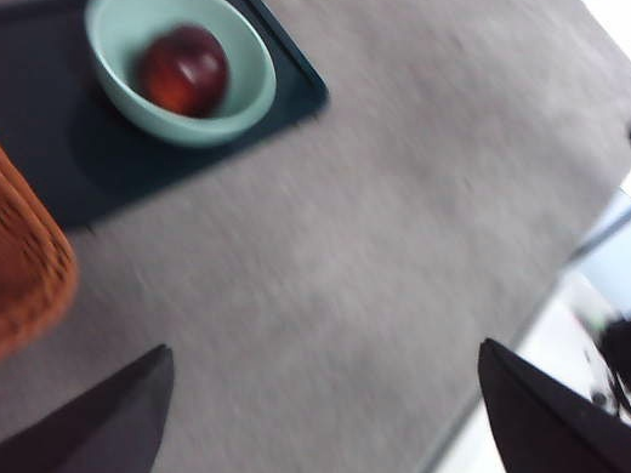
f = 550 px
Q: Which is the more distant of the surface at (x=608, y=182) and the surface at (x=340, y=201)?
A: the surface at (x=608, y=182)
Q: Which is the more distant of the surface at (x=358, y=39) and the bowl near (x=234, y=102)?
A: the surface at (x=358, y=39)
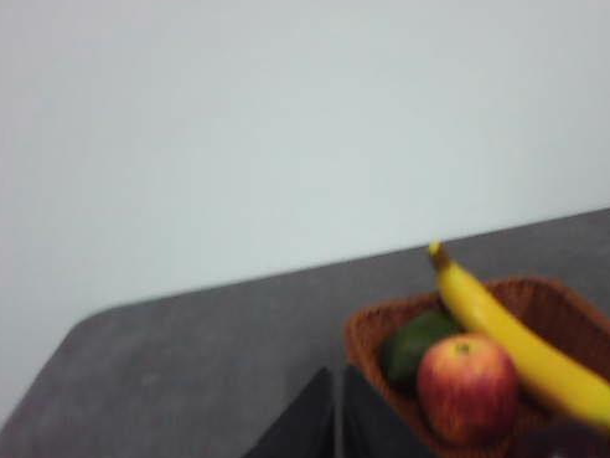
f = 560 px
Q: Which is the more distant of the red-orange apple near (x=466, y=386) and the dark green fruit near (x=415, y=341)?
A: the dark green fruit
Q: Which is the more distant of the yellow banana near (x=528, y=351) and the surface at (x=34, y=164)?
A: the surface at (x=34, y=164)
